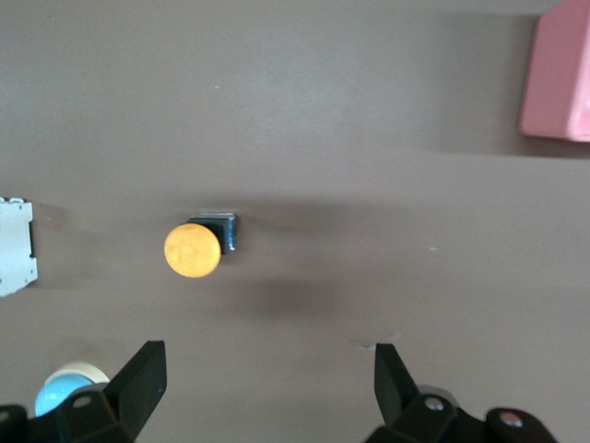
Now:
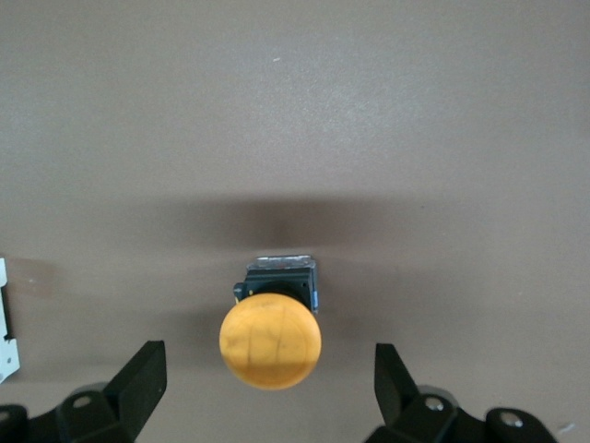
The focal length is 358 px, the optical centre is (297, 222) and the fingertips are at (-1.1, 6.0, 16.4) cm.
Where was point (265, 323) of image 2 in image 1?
[189, 239]
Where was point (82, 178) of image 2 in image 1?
[87, 154]
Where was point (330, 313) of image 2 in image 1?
[245, 251]
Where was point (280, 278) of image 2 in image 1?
[208, 222]
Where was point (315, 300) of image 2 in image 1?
[229, 237]
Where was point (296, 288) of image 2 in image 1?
[215, 227]
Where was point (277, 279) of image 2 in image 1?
[206, 222]
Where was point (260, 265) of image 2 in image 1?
[199, 216]
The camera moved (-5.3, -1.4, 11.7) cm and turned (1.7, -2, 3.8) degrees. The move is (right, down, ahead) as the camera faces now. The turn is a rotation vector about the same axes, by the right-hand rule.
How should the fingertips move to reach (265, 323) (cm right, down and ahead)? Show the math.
Same point in image 1: (189, 239)
Lens distortion: small
With the camera's turn undone = (189, 239) rotated by (-1.7, 2, -3.8) degrees = (204, 256)
Parallax in y = 256 − 323 = -67 px
Pixels from centre = 256 − 222 = 34 px
Depth = (focal length × move down − pixels from centre × move ahead) / parallax = (358 × (-1.4) − 34 × 11.7) / (-67) = (-501.2 − 397.8) / (-67) = -899 / (-67) = 13.4 cm
Right of the camera = (x − centre x) × depth / focal length = (265 − 297) × 13.4 / 358 = -1.2 cm
Down from the camera = (y − centre y) × depth / focal length = (323 − 222) × 13.4 / 358 = 3.8 cm
From the fingertips = (right, down, depth) − fingertips = (-1.2, 3.8, 13.4) − (-1.1, 6.0, 16.4) = (-0.1, -2.2, -3.0) cm
Between the fingers? no
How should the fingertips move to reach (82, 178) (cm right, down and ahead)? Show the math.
Same point in image 1: (87, 154)
Lens distortion: small
With the camera's turn undone = (87, 154) rotated by (-1.7, 2, -3.8) degrees = (101, 179)
Parallax in x = 101 − 82 = 19 px
Pixels from centre = 101 − 297 = -196 px
Depth = (focal length × move right − pixels from centre × move ahead) / parallax = (358 × (-5.3) − (-196) × 11.7) / 19 = (-1897.4 − (-2293.2)) / 19 = 395.8 / 19 = 20.8 cm
Right of the camera = (x − centre x) × depth / focal length = (82 − 297) × 20.8 / 358 = -12.5 cm
Down from the camera = (y − centre y) × depth / focal length = (178 − 222) × 20.8 / 358 = -2.6 cm
From the fingertips = (right, down, depth) − fingertips = (-12.5, -2.6, 20.8) − (-1.1, 6.0, 16.4) = (-11.4, -8.6, 4.4) cm
Between the fingers? no
